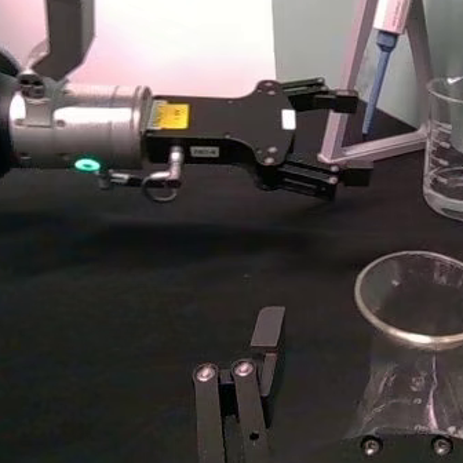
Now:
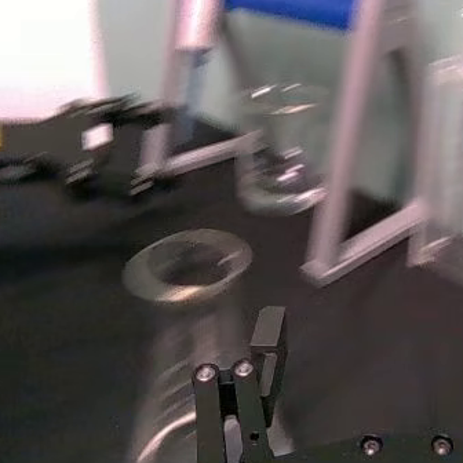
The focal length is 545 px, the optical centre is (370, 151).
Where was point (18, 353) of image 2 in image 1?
[196, 343]
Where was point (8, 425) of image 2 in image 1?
[186, 424]
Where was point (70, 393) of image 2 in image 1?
hidden
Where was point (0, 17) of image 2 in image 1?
[193, 2]
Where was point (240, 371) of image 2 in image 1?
on the gripper
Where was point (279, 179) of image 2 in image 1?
out of view
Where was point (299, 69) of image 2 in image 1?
out of view
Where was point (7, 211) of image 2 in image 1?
[190, 189]
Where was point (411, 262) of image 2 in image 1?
out of view
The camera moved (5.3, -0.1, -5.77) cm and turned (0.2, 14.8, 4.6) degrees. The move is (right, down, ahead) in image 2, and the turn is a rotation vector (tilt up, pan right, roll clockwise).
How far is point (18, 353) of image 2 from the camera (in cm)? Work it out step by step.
In image 1: (196, 343)
Lens distortion: small
Corrected for the turn = (196, 343) rotated by (-0.2, -14.8, -4.6) degrees = (42, 390)
Shift in y = 390 - 353 = 37 px
Pixels from centre = 390 - 151 = 239 px
Depth = (focal length * move down - pixels from centre * move ahead) / shift = (545 * (-0.1) - 239 * (-5.77)) / 37 = (-54.5 - (-1379.03)) / 37 = 1324.53 / 37 = 35.8 cm
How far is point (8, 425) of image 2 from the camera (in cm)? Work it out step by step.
In image 1: (186, 424)
Lens distortion: small
Corrected for the turn = (186, 424) rotated by (-0.2, -14.8, -4.6) degrees = (37, 484)
Shift in y = 484 - 425 = 59 px
Pixels from centre = 484 - 151 = 333 px
Depth = (focal length * move down - pixels from centre * move ahead) / shift = (545 * (-0.1) - 333 * (-5.77)) / 59 = (-54.5 - (-1921.41)) / 59 = 1866.91 / 59 = 31.6 cm
